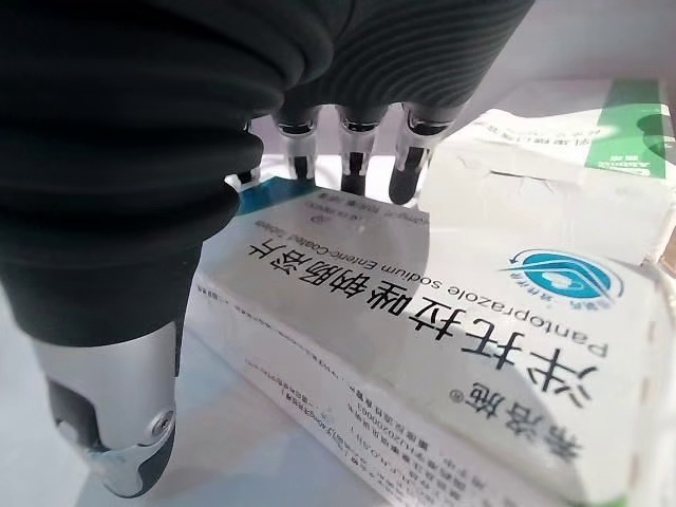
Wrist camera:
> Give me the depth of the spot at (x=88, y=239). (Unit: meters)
approx. 0.038m
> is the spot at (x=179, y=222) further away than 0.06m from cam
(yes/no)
no
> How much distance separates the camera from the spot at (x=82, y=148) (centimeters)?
approx. 3.5cm
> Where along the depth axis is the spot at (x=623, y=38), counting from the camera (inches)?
approx. 9.2in
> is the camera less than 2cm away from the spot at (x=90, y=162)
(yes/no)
no
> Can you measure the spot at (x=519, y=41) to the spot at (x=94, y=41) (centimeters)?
approx. 31.6cm
